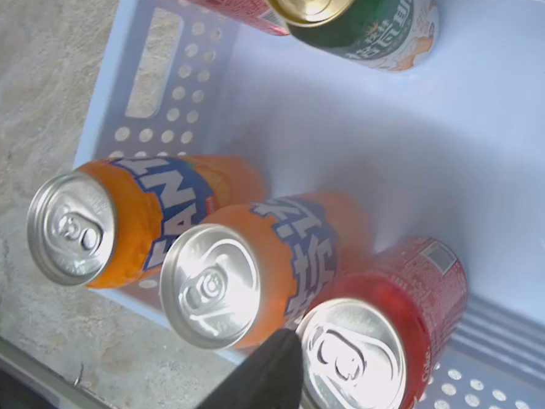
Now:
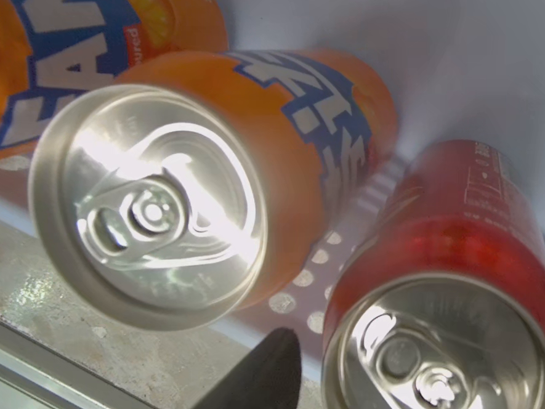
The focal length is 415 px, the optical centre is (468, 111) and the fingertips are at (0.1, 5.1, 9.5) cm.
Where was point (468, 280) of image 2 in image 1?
[357, 300]
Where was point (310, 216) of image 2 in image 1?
[285, 281]
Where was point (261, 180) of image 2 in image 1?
[258, 263]
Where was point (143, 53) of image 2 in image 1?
[213, 209]
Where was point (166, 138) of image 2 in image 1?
[217, 248]
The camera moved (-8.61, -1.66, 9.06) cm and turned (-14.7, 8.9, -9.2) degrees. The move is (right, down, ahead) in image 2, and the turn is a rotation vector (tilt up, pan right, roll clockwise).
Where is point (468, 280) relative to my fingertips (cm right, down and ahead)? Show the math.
In image 1: (357, 300)
Lens distortion: small
With the camera's turn undone = (357, 300) rotated by (14.7, -8.9, 9.2) degrees = (275, 166)
Disparity in x = 275 − 468 = -193 px
Pixels from centre = 275 − 468 = -193 px
Depth = (focal length × move right − pixels from centre × move ahead) / disparity = (415 × (-8.61) − (-193) × 9.06) / (-193) = (-3573.15 − (-1748.58)) / (-193) = -1824.57 / (-193) = 9.5 cm
Right of the camera ≈ 0.0 cm
Down from the camera ≈ 3.6 cm
From the fingertips = (right, down, depth) − fingertips = (0.0, 3.6, 9.5) − (0.1, 5.1, 9.5) = (-0.1, -1.5, 0.0) cm
Between the fingers? maybe
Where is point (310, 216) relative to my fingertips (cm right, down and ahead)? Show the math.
In image 1: (285, 281)
Lens distortion: small
With the camera's turn undone = (285, 281) rotated by (14.7, -8.9, 9.2) degrees = (199, 139)
Disparity in x = 199 − 310 = -111 px
Pixels from centre = 199 − 468 = -269 px
Depth = (focal length × move right − pixels from centre × move ahead) / disparity = (415 × (-8.61) − (-269) × 9.06) / (-111) = (-3573.15 − (-2437.14)) / (-111) = -1136.01 / (-111) = 10.2 cm
Right of the camera ≈ -3.9 cm
Down from the camera ≈ 2.4 cm
From the fingertips = (right, down, depth) − fingertips = (-3.9, 2.4, 10.2) − (0.1, 5.1, 9.5) = (-4.0, -2.7, 0.7) cm
Between the fingers? no
